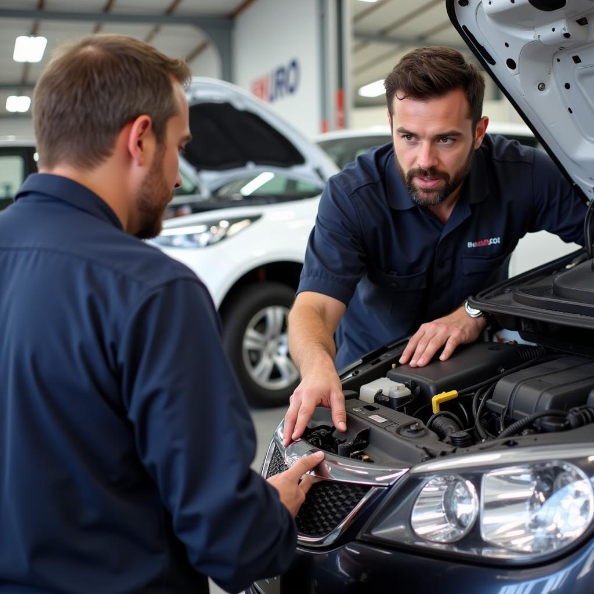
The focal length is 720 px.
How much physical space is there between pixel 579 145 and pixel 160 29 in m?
10.3

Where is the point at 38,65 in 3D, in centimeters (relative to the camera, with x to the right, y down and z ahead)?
(-498, -446, 1383)

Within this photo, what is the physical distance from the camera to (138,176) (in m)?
0.97

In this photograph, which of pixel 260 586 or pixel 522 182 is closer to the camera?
pixel 260 586

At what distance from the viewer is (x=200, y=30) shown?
10.2m

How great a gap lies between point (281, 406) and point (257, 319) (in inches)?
19.1

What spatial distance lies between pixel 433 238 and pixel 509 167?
0.31 m

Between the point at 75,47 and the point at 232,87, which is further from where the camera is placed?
the point at 232,87

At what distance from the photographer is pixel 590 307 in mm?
1434

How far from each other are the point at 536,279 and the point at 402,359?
1.35ft

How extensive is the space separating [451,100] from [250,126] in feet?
7.86

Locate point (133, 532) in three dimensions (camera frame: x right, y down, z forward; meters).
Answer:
(-0.21, 0.31, 0.93)

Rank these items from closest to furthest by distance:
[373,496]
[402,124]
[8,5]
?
[373,496]
[402,124]
[8,5]

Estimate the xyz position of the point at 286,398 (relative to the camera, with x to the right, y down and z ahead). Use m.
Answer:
(-0.05, 0.53, 3.73)

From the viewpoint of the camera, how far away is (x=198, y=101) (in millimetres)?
3805

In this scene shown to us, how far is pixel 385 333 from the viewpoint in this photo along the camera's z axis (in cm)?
211

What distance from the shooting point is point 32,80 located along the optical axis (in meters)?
15.8

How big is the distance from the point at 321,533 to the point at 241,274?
2391mm

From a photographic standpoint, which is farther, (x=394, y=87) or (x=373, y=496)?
(x=394, y=87)

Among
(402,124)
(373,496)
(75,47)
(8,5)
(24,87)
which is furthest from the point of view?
(24,87)

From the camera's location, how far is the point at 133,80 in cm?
94

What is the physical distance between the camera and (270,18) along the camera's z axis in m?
9.05

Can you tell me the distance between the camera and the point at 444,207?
200cm
